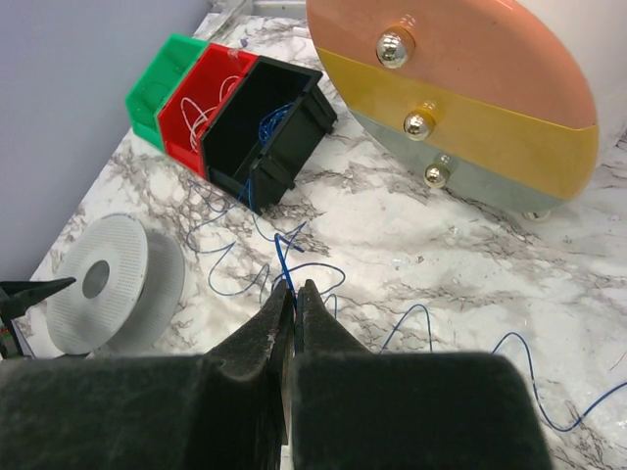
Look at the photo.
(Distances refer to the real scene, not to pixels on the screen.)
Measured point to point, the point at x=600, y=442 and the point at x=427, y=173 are 24.7 centimeters apart.
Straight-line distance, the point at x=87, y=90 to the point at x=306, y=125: 51.1 centimeters.
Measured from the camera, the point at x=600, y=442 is 28.1 centimeters away.
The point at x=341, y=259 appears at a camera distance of 43.5 centimeters.
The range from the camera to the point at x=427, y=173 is 35.4 centimeters.
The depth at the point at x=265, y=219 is 50.7 centimeters.
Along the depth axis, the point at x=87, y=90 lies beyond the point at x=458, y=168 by 39.4 centimeters.
